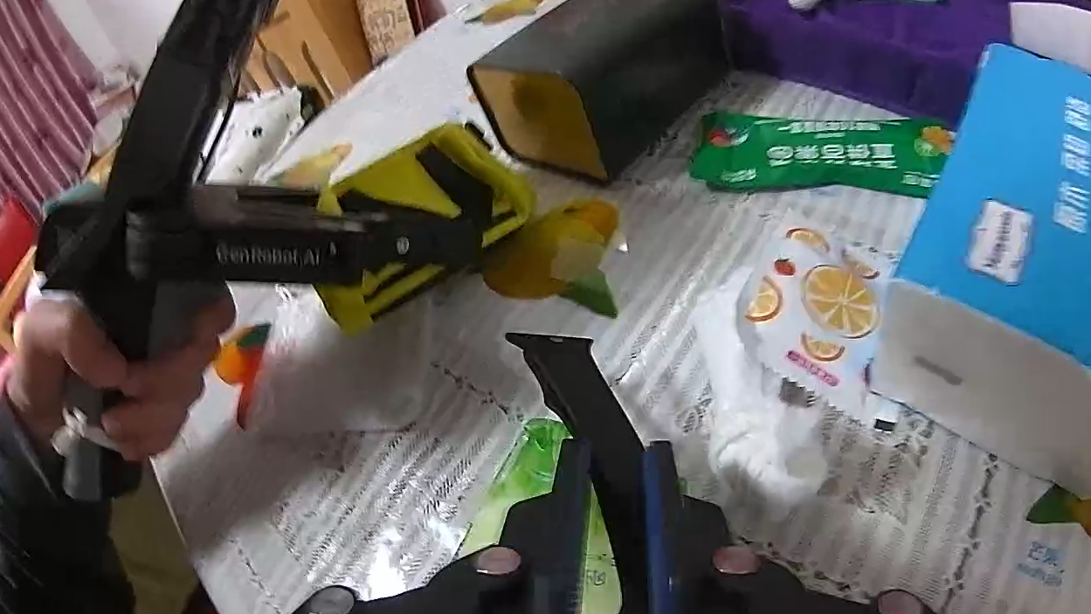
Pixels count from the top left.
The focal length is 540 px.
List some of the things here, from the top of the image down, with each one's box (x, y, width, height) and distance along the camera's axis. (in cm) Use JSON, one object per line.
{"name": "green snack packet", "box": [689, 112, 265, 86], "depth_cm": 20.6}
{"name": "white cloth", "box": [692, 270, 134, 244], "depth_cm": 13.4}

